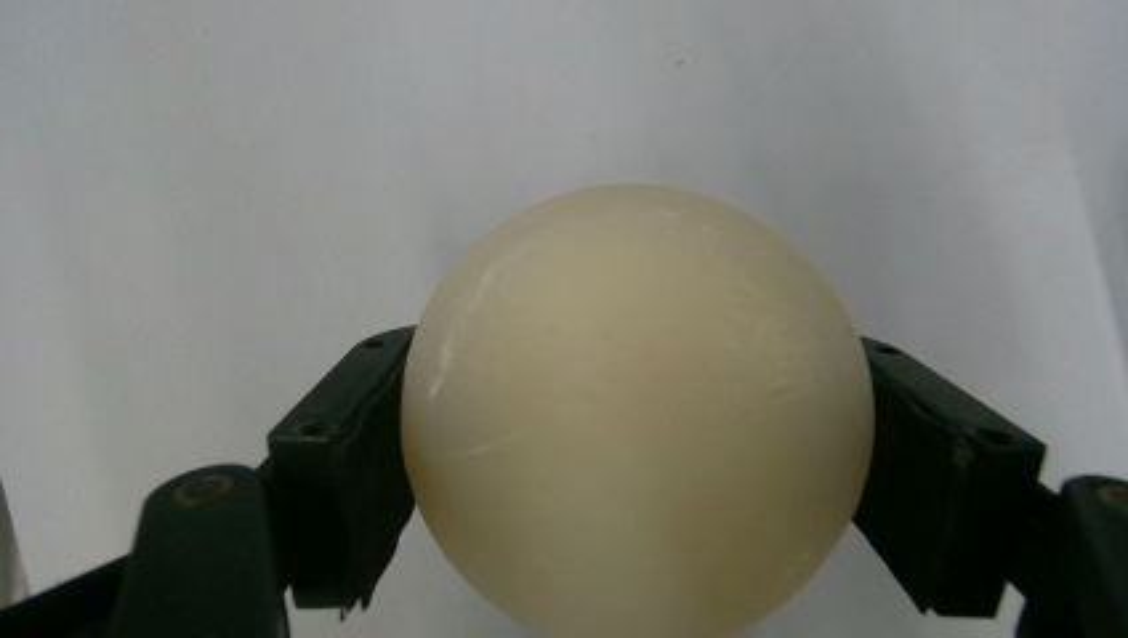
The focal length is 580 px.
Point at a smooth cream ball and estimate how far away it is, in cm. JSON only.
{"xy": [639, 400], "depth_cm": 7.0}
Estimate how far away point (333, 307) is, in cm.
13.2
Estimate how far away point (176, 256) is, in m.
0.132
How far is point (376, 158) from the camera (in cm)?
13.2
